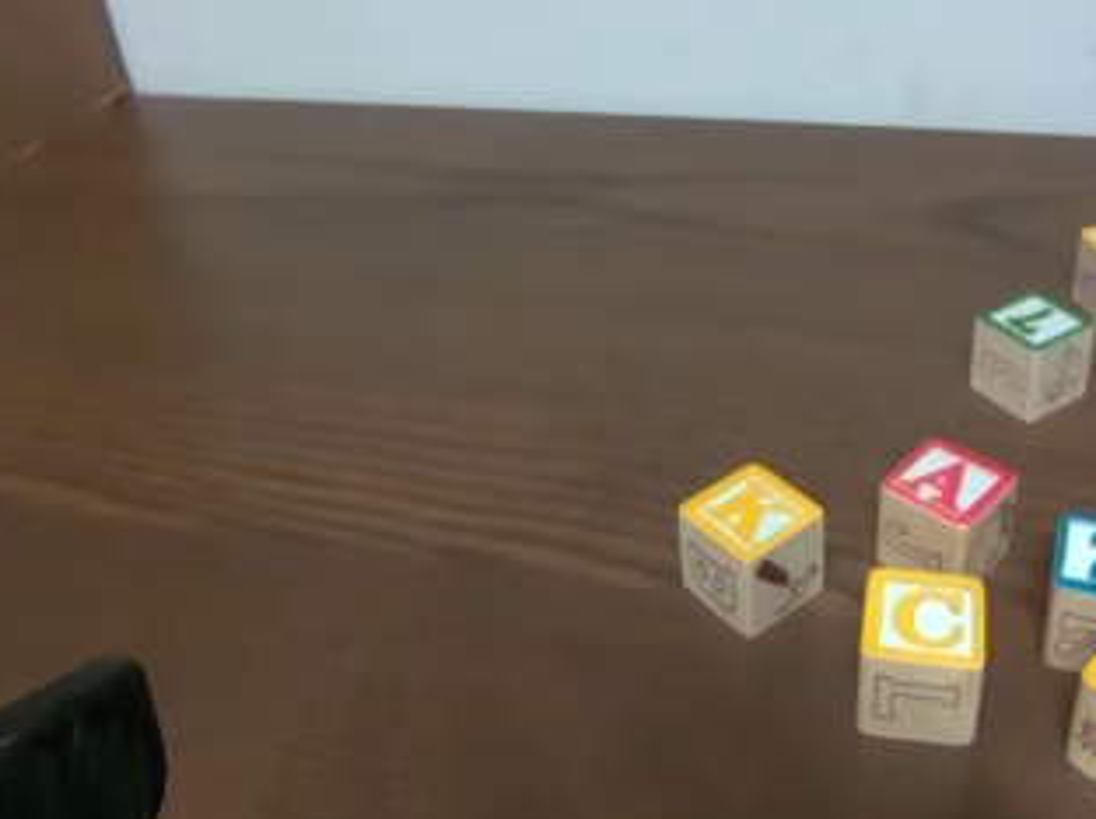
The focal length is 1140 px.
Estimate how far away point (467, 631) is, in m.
0.326
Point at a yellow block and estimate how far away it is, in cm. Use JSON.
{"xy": [919, 614], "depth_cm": 28.3}
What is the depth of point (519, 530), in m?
0.361
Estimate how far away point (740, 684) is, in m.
0.305
